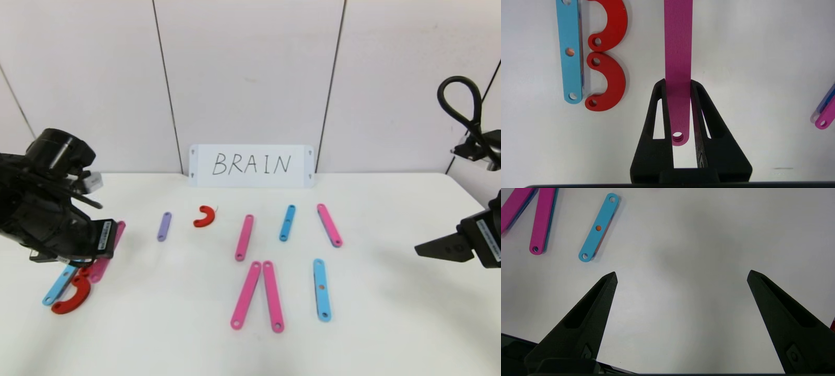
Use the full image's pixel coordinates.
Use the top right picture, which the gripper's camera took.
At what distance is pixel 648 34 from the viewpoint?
19.1 cm

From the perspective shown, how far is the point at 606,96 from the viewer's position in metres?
0.202

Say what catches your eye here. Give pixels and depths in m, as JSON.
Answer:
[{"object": "pink strip", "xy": [678, 49], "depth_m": 0.117}]

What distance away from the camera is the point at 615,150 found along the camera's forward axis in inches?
9.27

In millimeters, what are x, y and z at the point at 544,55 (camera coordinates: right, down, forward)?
(-139, -42, 191)

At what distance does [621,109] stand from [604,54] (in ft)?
0.236

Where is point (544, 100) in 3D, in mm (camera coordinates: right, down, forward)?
(-152, 10, 207)

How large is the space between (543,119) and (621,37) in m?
0.146

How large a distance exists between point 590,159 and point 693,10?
238mm

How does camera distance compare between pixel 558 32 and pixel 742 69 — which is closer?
pixel 558 32

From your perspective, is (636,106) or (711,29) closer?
(711,29)

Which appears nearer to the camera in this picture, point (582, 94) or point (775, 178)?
point (582, 94)

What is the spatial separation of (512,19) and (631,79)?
138 mm

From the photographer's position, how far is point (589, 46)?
7.18 inches

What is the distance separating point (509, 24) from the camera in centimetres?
17.9

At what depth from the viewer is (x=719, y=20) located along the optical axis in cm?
19.1

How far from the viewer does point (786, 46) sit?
0.673 ft

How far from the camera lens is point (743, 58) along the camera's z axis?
0.678 feet
